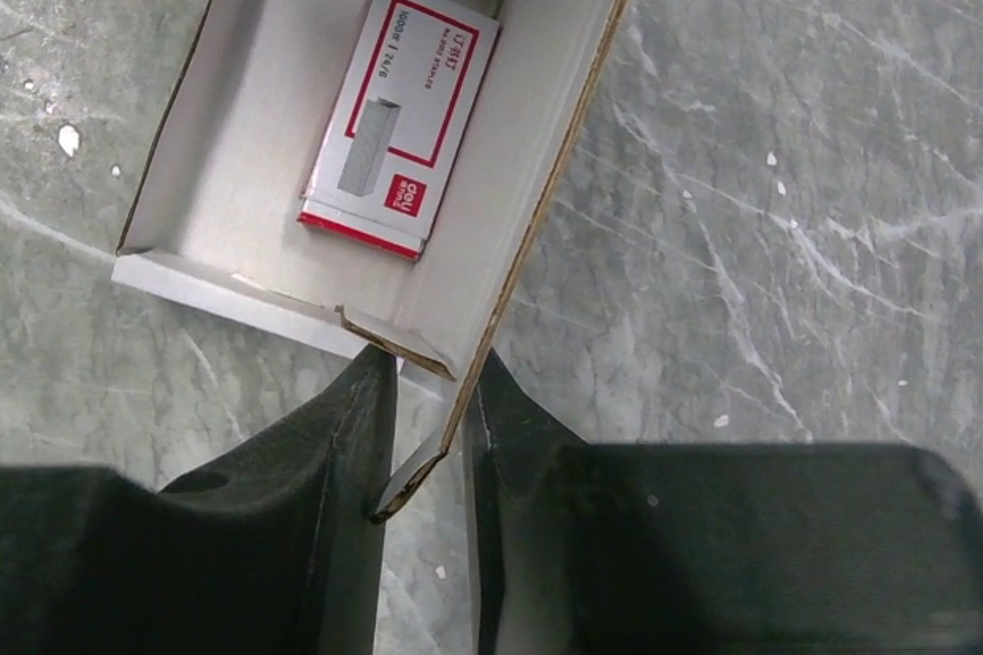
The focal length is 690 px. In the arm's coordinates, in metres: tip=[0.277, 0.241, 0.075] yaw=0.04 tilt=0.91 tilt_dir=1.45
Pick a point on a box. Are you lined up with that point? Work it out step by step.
Box: pixel (427, 40)
Where the gripper would land if lowered vertically: (394, 336)
Gap right in the image ≈ 0.006 m
Gap up in the image ≈ 0.087 m
Image right, in the arm's axes = (cos(yaw), sin(yaw)) = (cos(0.04), sin(0.04)) = (0.999, 0.040)
Image up, in the arm's axes = (-sin(yaw), cos(yaw)) = (-0.040, 0.999)
Move = gap right × image right + gap up × image up = 0.006 × (0.999, 0.040) + 0.087 × (-0.040, 0.999) = (0.003, 0.087) m
New position = tip + move = (0.277, 0.241) + (0.003, 0.087) = (0.280, 0.328) m
Length of the move = √(0.003² + 0.087²) = 0.087 m
Lined up (within 0.02 m)? 0.087 ≥ 0.02, so no
